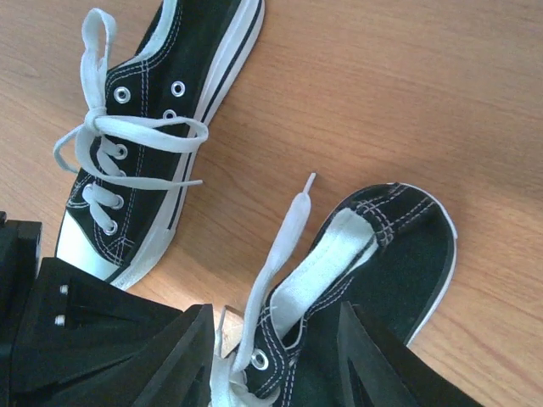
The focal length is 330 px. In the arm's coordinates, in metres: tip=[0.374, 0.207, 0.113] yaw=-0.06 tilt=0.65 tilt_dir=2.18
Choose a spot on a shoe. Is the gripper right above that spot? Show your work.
Shoe: at (153, 105)
Where the gripper would land: (331, 284)
Error right in the picture ≈ -0.113 m
Error up in the picture ≈ 0.097 m
Picture right, in the arm's axes = (cos(yaw), sin(yaw)) = (cos(-0.06), sin(-0.06)) = (0.998, -0.060)
Picture up, in the arm's axes = (-sin(yaw), cos(yaw)) = (0.060, 0.998)
Move = error right · picture right + error up · picture up = -0.113 · (0.998, -0.060) + 0.097 · (0.060, 0.998) = (-0.107, 0.104) m
Target = tip + move = (0.374, 0.207) + (-0.107, 0.104) = (0.267, 0.311) m
Length of the move = √((-0.107)² + 0.104²) = 0.149 m
Lined up (within 0.02 m)? 0.149 ≥ 0.02, so no
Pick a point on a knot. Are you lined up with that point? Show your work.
Knot: at (97, 112)
Where the gripper would land: (331, 284)
Error right in the picture ≈ -0.131 m
Error up in the picture ≈ 0.088 m
Picture right, in the arm's axes = (cos(yaw), sin(yaw)) = (cos(-0.06), sin(-0.06)) = (0.998, -0.060)
Picture up, in the arm's axes = (-sin(yaw), cos(yaw)) = (0.060, 0.998)
Move = error right · picture right + error up · picture up = -0.131 · (0.998, -0.060) + 0.088 · (0.060, 0.998) = (-0.125, 0.096) m
Target = tip + move = (0.374, 0.207) + (-0.125, 0.096) = (0.249, 0.303) m
Length of the move = √((-0.125)² + 0.096²) = 0.158 m
Lined up (within 0.02 m)? 0.158 ≥ 0.02, so no
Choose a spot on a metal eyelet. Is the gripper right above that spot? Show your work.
Metal eyelet: at (121, 93)
Where the gripper would land: (331, 284)
Error right in the picture ≈ -0.126 m
Error up in the picture ≈ 0.103 m
Picture right, in the arm's axes = (cos(yaw), sin(yaw)) = (cos(-0.06), sin(-0.06)) = (0.998, -0.060)
Picture up, in the arm's axes = (-sin(yaw), cos(yaw)) = (0.060, 0.998)
Move = error right · picture right + error up · picture up = -0.126 · (0.998, -0.060) + 0.103 · (0.060, 0.998) = (-0.120, 0.110) m
Target = tip + move = (0.374, 0.207) + (-0.120, 0.110) = (0.254, 0.317) m
Length of the move = √((-0.120)² + 0.110²) = 0.163 m
Lined up (within 0.02 m)? 0.163 ≥ 0.02, so no
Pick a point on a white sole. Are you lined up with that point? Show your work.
White sole: at (161, 233)
Where the gripper would land: (331, 284)
Error right in the picture ≈ -0.125 m
Error up in the picture ≈ 0.018 m
Picture right, in the arm's axes = (cos(yaw), sin(yaw)) = (cos(-0.06), sin(-0.06)) = (0.998, -0.060)
Picture up, in the arm's axes = (-sin(yaw), cos(yaw)) = (0.060, 0.998)
Move = error right · picture right + error up · picture up = -0.125 · (0.998, -0.060) + 0.018 · (0.060, 0.998) = (-0.124, 0.025) m
Target = tip + move = (0.374, 0.207) + (-0.124, 0.025) = (0.250, 0.232) m
Length of the move = √((-0.124)² + 0.025²) = 0.126 m
Lined up (within 0.02 m)? 0.126 ≥ 0.02, so no
